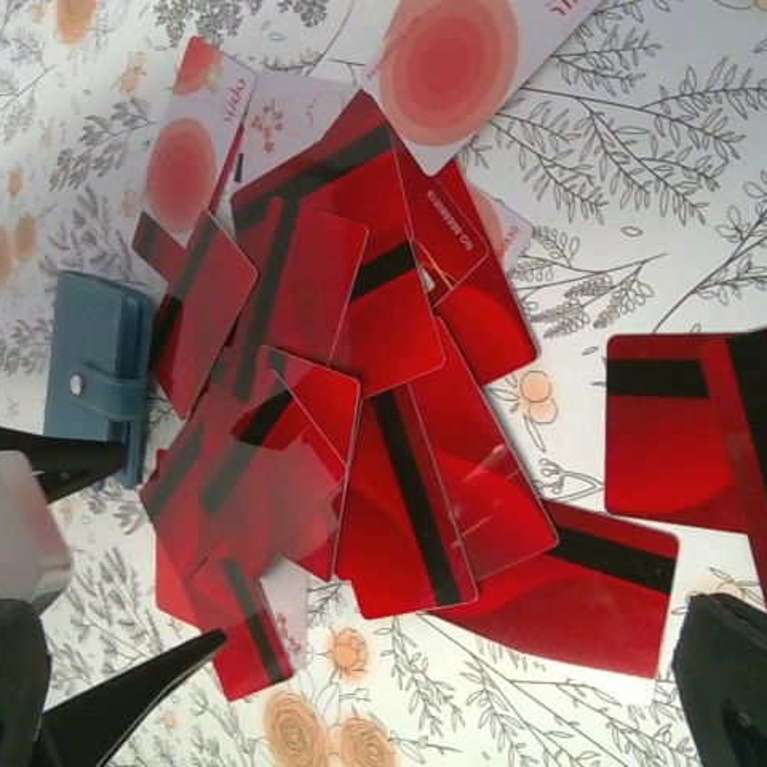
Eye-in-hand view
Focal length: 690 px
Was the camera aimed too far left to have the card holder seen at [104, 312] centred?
No.
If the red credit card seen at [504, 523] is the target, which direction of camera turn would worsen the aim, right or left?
Left.
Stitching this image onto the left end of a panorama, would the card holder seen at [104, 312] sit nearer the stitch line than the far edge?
No.
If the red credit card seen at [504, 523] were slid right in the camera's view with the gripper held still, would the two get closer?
No.
